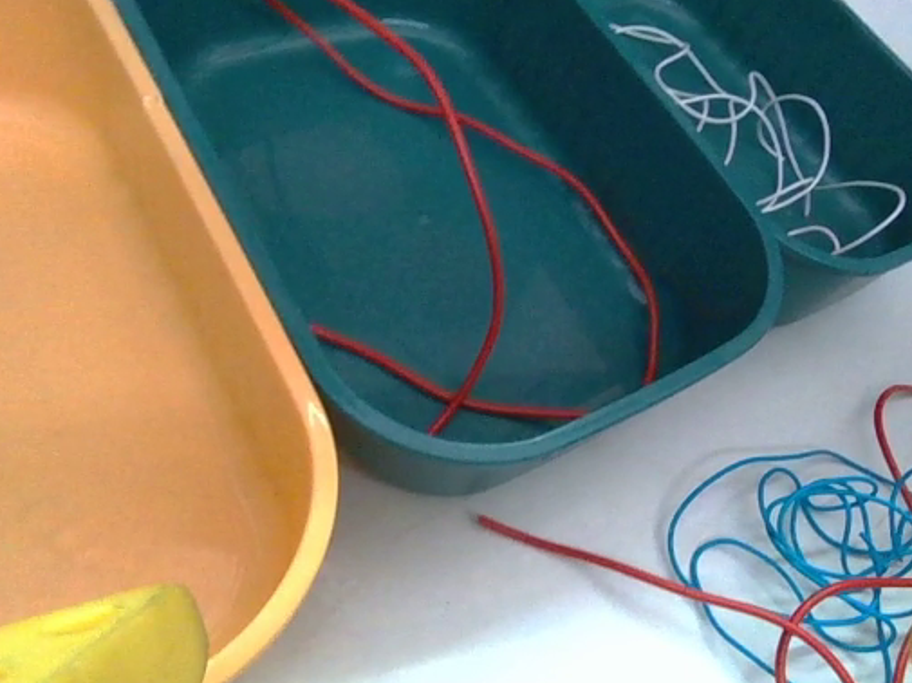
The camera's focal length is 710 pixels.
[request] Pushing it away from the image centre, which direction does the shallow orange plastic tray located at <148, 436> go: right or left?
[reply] Left.
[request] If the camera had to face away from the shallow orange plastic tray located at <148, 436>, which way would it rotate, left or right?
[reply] Right.
